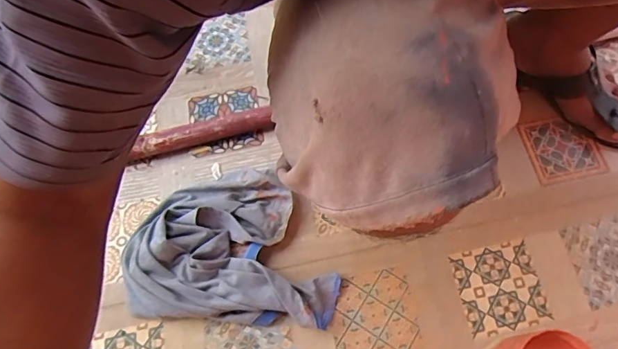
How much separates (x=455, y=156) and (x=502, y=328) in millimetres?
447

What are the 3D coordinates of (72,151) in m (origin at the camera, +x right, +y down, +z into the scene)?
(-0.149, -0.015, 0.300)

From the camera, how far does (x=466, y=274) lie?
59.0 cm

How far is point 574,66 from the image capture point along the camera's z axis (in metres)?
0.593

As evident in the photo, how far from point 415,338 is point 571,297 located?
0.213 m

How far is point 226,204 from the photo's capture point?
0.634 m

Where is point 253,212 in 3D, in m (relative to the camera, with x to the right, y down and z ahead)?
(-0.076, 0.053, 0.641)

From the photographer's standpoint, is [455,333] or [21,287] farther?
[455,333]

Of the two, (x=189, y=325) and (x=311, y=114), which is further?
(x=189, y=325)

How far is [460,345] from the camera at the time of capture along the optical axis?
1.833 feet

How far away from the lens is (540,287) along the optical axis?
569mm

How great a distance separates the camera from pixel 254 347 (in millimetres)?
588

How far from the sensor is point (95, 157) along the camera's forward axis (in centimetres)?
31.2

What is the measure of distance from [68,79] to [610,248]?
0.650 metres

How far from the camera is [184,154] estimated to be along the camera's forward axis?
70.0 cm

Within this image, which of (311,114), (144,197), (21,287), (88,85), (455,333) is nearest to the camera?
(311,114)

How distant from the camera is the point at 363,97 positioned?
210 millimetres

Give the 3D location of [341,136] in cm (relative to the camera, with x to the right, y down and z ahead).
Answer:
(1.7, -1.9, 21.7)

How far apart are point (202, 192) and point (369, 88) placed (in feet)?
1.612

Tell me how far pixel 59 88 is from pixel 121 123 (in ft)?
0.144

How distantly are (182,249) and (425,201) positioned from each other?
46.0 cm

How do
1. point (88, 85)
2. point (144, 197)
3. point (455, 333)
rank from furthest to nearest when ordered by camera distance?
point (144, 197) > point (455, 333) > point (88, 85)
